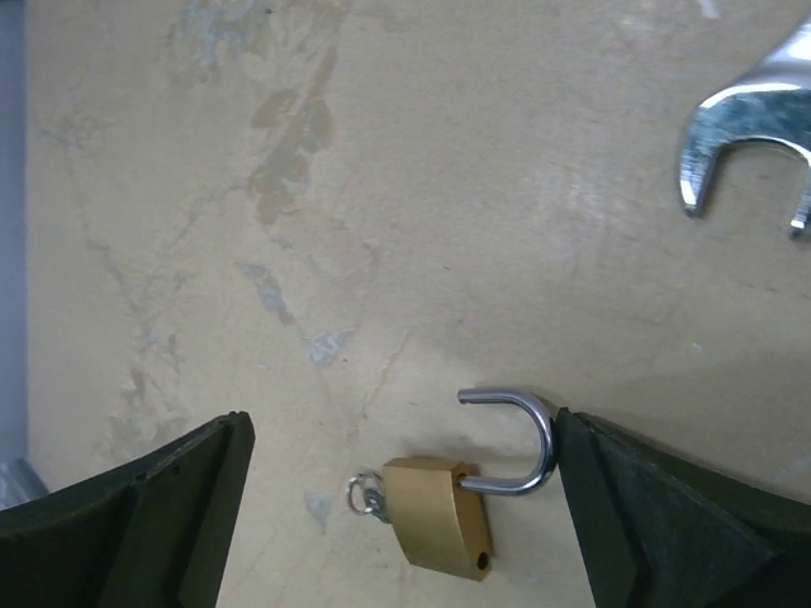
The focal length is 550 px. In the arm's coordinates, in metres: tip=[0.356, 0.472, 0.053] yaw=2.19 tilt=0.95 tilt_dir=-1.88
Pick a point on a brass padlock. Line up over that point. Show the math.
Brass padlock: pixel (426, 499)
Where the gripper would land: (471, 386)
Gap right in the image ~ -0.009 m
Gap up in the image ~ -0.035 m
Image right, in the arm's axes = (cos(yaw), sin(yaw)) = (cos(2.19), sin(2.19)) = (-0.580, 0.814)
Image up, in the arm's axes = (-sin(yaw), cos(yaw)) = (-0.814, -0.580)
Move = gap right * image right + gap up * image up = -0.009 * (-0.580, 0.814) + (-0.035) * (-0.814, -0.580) = (0.034, 0.013) m
New position = tip + move = (0.356, 0.472) + (0.034, 0.013) = (0.390, 0.485) m
Distance to move = sqrt(0.034**2 + 0.013**2) = 0.036 m
Lined up before the move (within 0.02 m)? 0.036 >= 0.02, so no
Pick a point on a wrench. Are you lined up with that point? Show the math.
Wrench: pixel (795, 104)
Where the gripper would land: (471, 386)
Gap right in the image ~ 0.080 m
Gap up in the image ~ 0.072 m
Image right, in the arm's axes = (cos(yaw), sin(yaw)) = (cos(2.19), sin(2.19)) = (-0.580, 0.814)
Image up, in the arm's axes = (-sin(yaw), cos(yaw)) = (-0.814, -0.580)
Move = gap right * image right + gap up * image up = 0.080 * (-0.580, 0.814) + 0.072 * (-0.814, -0.580) = (-0.105, 0.023) m
New position = tip + move = (0.356, 0.472) + (-0.105, 0.023) = (0.251, 0.495) m
Distance to move = sqrt((-0.105)**2 + 0.023**2) = 0.107 m
Lined up (within 0.02 m)? 0.107 >= 0.02, so no
